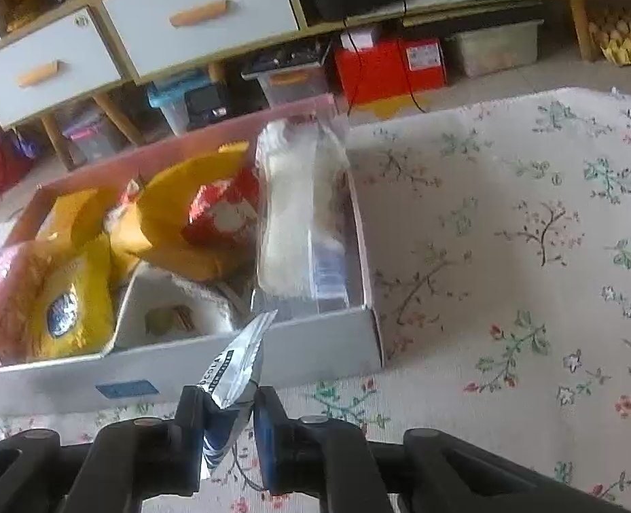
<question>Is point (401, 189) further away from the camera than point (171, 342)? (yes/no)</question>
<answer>yes</answer>
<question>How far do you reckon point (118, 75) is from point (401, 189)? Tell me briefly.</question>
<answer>Around 88.5 cm, point to point.</answer>
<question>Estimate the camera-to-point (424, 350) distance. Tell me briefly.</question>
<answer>23.5 cm, roughly.</answer>
